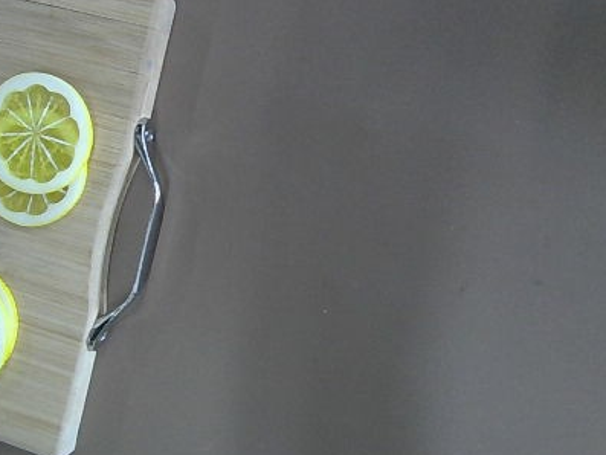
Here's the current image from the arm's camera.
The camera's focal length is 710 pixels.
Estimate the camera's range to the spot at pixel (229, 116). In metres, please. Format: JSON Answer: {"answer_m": 0.344}
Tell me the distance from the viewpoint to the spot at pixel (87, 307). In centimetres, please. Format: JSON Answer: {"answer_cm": 35.0}
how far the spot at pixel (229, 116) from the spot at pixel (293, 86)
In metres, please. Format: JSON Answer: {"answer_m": 0.035}
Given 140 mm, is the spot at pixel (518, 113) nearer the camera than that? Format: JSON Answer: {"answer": false}
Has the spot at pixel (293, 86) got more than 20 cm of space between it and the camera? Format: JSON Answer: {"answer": true}
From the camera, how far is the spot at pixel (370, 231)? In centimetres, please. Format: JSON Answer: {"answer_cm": 33.7}
